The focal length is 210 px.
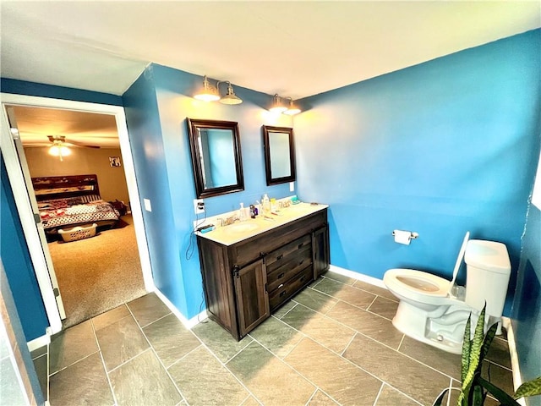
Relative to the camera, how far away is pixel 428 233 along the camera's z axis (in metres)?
2.05

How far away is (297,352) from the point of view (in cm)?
166

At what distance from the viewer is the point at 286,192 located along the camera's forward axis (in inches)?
113

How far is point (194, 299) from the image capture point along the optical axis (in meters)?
2.02

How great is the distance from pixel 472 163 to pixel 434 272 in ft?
3.44

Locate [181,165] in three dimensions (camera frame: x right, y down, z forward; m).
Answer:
(-0.77, -0.32, 1.83)

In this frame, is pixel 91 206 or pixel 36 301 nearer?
pixel 36 301

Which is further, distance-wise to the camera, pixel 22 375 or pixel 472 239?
pixel 472 239

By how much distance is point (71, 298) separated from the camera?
99.8 inches

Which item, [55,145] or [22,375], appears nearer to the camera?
[22,375]

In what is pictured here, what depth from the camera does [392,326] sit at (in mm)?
1848

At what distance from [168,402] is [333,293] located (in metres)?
1.70

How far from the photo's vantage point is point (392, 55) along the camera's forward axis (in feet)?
5.61

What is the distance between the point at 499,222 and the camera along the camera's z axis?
1694 mm

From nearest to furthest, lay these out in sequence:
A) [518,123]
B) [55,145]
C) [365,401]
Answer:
[365,401]
[518,123]
[55,145]

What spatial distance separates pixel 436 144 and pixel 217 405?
259cm

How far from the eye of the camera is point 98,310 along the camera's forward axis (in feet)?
7.55

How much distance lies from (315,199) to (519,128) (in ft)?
5.98

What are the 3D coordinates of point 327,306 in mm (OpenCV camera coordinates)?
(576, 1045, 2152)

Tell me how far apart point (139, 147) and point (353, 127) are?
226 cm

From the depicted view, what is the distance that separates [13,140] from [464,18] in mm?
3463

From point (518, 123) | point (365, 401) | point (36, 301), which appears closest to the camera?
point (365, 401)

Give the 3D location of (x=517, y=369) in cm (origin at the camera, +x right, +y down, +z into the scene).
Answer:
(157, 105, 135)
